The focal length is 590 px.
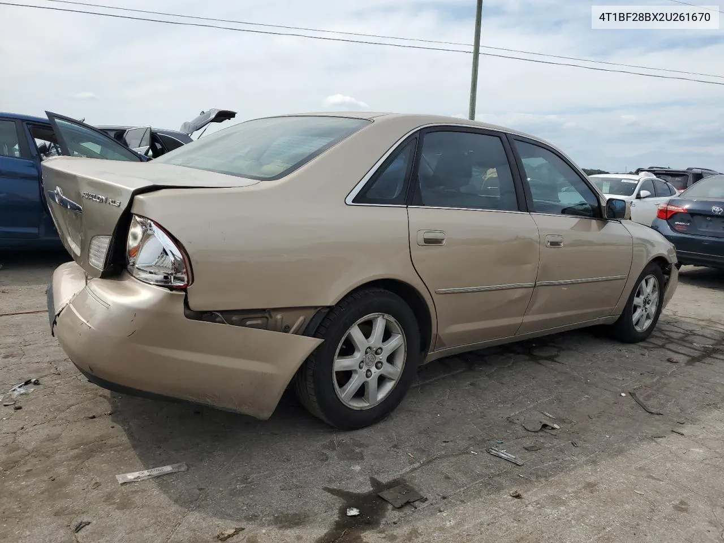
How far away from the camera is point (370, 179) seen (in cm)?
283

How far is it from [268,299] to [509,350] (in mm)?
2482

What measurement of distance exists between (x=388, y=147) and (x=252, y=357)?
49.7 inches

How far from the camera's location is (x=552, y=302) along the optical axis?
3.82m

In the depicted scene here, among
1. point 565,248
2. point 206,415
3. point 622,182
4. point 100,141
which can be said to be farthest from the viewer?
point 622,182

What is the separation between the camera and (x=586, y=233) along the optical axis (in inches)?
157

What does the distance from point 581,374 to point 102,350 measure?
304 centimetres

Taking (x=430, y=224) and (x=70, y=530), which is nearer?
(x=70, y=530)

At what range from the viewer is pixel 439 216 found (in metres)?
3.06

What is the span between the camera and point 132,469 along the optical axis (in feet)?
8.04

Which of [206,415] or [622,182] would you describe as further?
[622,182]

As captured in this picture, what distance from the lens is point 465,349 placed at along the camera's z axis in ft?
11.3

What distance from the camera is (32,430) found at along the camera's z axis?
2725 mm

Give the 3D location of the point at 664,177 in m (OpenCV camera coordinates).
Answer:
(8.01, -2.49, 15.48)

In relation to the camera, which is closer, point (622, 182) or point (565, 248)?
point (565, 248)

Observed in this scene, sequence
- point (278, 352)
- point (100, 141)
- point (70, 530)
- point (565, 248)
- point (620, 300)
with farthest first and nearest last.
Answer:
point (100, 141) → point (620, 300) → point (565, 248) → point (278, 352) → point (70, 530)

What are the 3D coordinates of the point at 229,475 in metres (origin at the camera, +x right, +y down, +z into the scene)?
(-0.55, 0.86, 2.45)

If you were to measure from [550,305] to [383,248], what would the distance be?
157 cm

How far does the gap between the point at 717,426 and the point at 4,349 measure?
14.1ft

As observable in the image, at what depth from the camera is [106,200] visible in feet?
7.72

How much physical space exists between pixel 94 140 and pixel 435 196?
3.98 m

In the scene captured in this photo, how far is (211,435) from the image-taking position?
279cm

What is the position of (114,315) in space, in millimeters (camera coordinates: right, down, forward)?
(-948, 168, 2240)
